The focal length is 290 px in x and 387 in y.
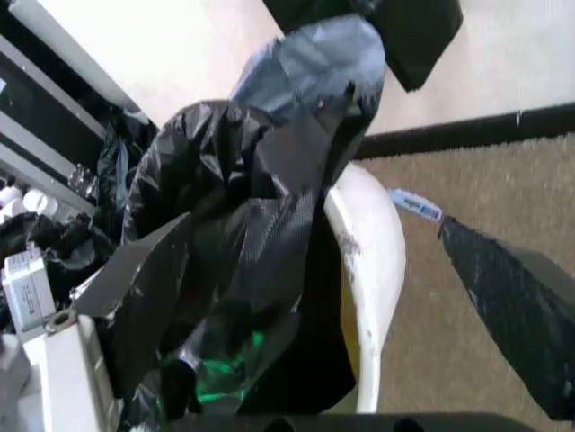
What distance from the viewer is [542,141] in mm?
470

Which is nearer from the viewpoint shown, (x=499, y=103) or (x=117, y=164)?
(x=499, y=103)

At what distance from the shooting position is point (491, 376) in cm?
40.3

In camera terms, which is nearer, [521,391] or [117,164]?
[521,391]

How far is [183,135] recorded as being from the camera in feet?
0.694

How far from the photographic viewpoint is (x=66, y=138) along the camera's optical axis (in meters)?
0.990

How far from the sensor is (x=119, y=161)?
41.80 inches

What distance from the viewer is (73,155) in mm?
1011

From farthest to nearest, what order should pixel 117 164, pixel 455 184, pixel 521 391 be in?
pixel 117 164, pixel 455 184, pixel 521 391

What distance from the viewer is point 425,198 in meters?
0.544

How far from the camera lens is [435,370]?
0.441 m

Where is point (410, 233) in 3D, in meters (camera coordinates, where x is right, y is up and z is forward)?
(0.238, -0.024, 0.536)

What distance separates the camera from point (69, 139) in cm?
100.1

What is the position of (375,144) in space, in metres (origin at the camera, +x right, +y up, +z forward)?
(0.195, 0.113, 0.607)

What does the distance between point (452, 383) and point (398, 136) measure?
0.340 m

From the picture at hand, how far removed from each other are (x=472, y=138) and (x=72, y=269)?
38.20 inches

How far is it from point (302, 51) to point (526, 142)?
19.08 inches

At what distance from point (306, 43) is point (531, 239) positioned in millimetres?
447

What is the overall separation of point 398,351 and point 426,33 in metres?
0.357

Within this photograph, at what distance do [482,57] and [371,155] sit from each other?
9.65 inches

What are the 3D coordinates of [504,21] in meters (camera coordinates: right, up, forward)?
(0.291, 0.190, 0.372)

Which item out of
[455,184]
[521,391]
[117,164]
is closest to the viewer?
[521,391]
